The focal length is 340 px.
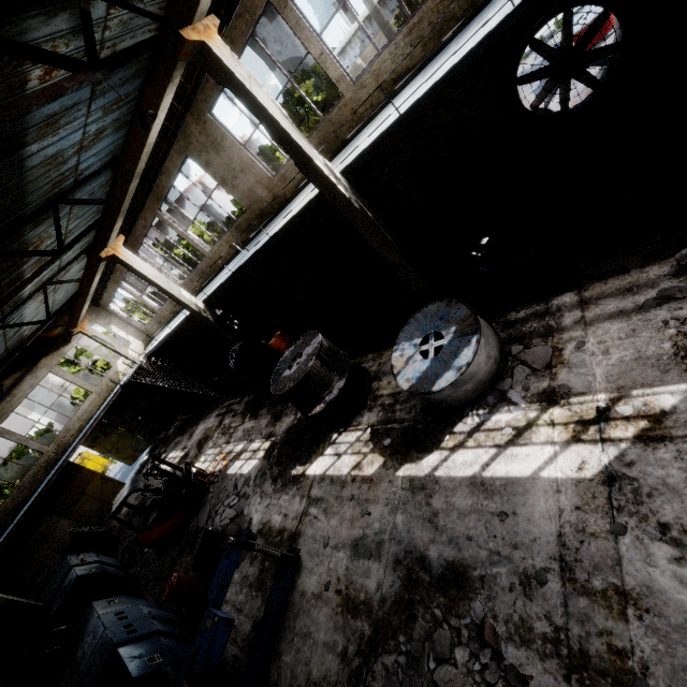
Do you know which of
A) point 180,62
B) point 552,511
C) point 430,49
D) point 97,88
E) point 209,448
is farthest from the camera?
point 209,448

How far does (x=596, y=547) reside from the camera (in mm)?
4105

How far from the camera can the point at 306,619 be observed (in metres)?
6.44

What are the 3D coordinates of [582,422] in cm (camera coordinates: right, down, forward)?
(350, 115, 503)

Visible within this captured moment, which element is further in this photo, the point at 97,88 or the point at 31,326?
the point at 31,326

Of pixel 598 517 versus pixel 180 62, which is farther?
pixel 180 62

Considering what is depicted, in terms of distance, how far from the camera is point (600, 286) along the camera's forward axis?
6125mm

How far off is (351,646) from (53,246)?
55.7ft

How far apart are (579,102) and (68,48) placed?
11.3 metres

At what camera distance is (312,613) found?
6.42 m

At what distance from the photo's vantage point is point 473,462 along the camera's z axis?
5887 millimetres

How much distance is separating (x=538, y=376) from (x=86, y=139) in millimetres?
13509

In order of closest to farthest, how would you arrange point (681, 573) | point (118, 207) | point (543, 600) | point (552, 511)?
point (681, 573) → point (543, 600) → point (552, 511) → point (118, 207)

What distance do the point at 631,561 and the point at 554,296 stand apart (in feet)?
14.8

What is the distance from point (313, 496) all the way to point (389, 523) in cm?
255

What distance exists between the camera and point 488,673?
159 inches

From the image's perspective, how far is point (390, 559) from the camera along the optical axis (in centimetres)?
594

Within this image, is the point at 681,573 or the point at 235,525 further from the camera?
the point at 235,525

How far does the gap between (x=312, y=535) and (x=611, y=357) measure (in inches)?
263

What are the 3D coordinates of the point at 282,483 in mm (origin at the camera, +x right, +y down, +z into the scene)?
(-1690, 3903, 9570)

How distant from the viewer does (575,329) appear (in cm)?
598

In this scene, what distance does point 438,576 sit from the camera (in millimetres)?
5199

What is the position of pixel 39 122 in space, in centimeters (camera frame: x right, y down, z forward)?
(-705, -511, 795)
